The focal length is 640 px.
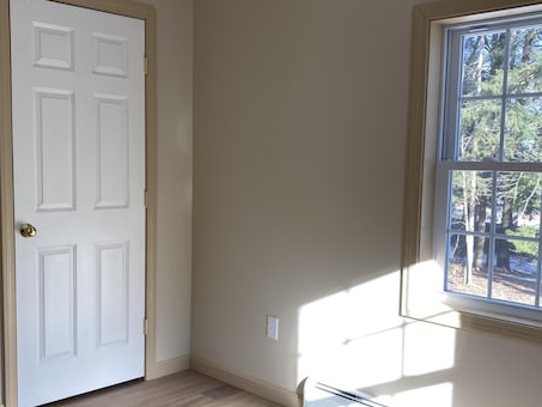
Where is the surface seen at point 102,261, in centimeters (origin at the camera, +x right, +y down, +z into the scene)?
(-93, 32, 347)

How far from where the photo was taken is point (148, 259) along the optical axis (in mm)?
3677

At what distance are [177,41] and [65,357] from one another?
74.5 inches

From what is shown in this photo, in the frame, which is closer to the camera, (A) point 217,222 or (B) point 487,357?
(B) point 487,357

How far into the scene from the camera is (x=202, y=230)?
3.86 m

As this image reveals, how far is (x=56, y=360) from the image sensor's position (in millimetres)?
3301

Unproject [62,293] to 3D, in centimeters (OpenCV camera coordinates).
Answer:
(-109, 47, 331)

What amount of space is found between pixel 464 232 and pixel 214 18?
6.23 feet

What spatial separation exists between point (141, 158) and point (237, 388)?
143cm

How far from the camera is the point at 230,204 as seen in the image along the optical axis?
3.68 metres

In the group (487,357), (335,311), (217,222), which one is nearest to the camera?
(487,357)

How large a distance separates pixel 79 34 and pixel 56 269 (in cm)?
122

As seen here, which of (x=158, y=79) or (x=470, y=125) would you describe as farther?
(x=158, y=79)

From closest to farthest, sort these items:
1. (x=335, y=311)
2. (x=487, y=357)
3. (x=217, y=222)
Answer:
(x=487, y=357) < (x=335, y=311) < (x=217, y=222)

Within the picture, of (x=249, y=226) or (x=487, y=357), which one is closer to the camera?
(x=487, y=357)

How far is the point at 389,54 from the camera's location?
115 inches

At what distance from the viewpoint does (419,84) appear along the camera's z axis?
281cm

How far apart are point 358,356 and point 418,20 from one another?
1591 millimetres

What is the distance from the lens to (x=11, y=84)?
3.03 metres

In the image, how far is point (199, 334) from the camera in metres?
3.91

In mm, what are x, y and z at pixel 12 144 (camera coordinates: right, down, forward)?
(-1242, -284, 3048)

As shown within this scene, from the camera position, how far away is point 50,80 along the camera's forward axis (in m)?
3.18

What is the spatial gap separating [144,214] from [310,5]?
1.46 metres
